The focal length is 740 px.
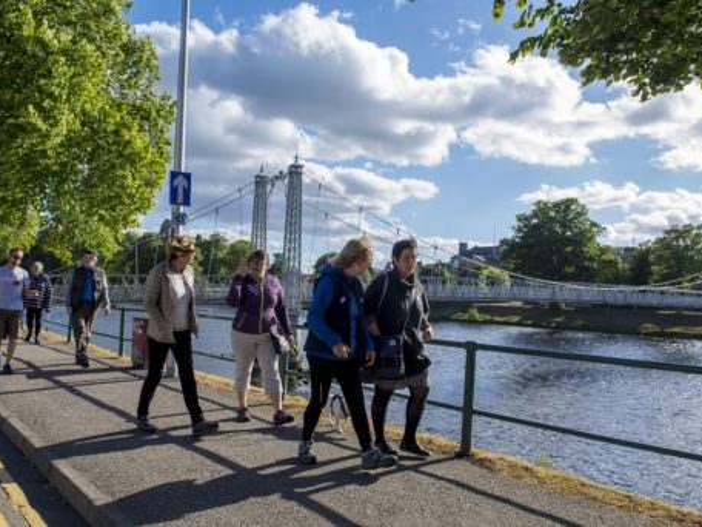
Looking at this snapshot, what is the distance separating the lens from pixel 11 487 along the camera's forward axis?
4850 mm

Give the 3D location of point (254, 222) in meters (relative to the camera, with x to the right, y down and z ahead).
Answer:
(-6.75, -2.86, 51.78)

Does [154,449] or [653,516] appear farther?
[154,449]

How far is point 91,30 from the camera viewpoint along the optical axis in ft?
64.1

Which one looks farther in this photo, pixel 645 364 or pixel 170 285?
pixel 170 285

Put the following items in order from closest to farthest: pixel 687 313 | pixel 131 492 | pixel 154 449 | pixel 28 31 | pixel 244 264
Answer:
pixel 131 492, pixel 154 449, pixel 244 264, pixel 28 31, pixel 687 313

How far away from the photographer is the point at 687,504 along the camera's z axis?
1328cm

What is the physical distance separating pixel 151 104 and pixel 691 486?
17.1 metres

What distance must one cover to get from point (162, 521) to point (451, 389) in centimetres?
2070

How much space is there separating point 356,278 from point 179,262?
6.10 ft

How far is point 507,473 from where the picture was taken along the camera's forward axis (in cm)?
548

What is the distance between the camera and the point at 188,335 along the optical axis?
6.39 m

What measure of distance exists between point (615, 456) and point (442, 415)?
4362mm

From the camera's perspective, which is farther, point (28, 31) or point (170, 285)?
point (28, 31)

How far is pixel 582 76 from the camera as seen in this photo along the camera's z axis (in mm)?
7711

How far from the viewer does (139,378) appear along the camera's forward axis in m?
9.53

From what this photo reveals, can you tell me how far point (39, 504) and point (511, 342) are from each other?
50694mm

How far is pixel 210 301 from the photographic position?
3997cm

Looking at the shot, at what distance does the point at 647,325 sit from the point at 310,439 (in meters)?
73.1

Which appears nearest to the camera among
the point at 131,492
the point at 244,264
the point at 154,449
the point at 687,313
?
the point at 131,492

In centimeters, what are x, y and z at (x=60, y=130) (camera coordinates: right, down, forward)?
(-650, -298, 1643)

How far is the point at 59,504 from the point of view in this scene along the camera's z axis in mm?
4609

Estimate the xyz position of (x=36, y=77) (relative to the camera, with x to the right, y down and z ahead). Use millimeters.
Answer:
(-6797, -4005, 15811)
